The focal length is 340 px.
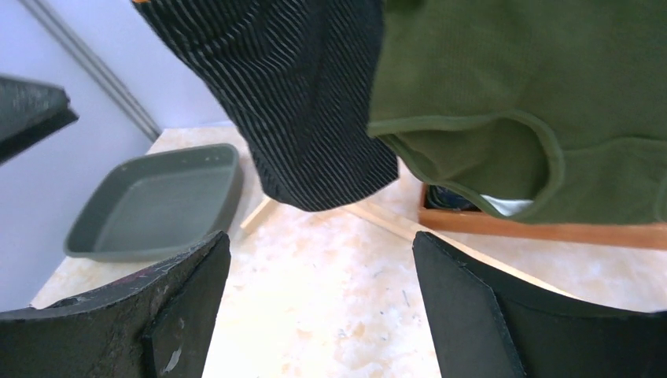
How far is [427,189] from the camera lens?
51.3 cm

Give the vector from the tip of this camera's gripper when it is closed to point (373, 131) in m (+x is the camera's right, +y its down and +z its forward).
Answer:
(0.027, -0.054, 0.046)

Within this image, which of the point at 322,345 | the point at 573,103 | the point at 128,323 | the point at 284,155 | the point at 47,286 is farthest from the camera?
the point at 47,286

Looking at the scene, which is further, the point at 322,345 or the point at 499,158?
the point at 322,345

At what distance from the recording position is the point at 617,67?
14.6cm

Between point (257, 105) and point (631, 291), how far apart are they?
0.47 meters

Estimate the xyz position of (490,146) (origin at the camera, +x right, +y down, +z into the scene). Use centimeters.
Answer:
(9.3, -2.7, 20.0)

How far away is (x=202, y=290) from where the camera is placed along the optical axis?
11.4cm

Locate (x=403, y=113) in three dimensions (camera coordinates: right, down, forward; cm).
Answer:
(3.7, -4.1, 17.7)

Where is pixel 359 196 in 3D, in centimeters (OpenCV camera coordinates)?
(2.6, 0.5, 35.4)

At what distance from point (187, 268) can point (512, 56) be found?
0.514ft

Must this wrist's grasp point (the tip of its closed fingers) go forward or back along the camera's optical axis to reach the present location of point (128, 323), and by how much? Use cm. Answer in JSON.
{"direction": "back", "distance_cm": 7.7}

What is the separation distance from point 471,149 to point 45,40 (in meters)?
0.92

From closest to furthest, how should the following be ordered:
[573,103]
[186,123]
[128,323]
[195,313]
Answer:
[128,323], [195,313], [573,103], [186,123]

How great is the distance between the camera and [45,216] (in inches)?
28.97

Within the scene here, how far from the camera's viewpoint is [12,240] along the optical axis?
68.6cm

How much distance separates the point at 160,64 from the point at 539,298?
88.0 cm

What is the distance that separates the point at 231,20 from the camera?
0.21 m

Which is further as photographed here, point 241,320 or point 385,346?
point 241,320

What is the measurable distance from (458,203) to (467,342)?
40.5cm

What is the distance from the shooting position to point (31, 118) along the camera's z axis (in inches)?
8.22

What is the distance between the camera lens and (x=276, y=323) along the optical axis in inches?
19.78

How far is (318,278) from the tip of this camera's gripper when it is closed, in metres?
0.40

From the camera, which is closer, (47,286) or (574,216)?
(574,216)

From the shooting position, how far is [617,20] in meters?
0.13

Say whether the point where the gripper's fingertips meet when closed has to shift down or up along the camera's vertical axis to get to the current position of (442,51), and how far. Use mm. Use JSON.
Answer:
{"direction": "up", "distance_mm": 84}

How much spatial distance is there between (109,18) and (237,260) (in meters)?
0.58
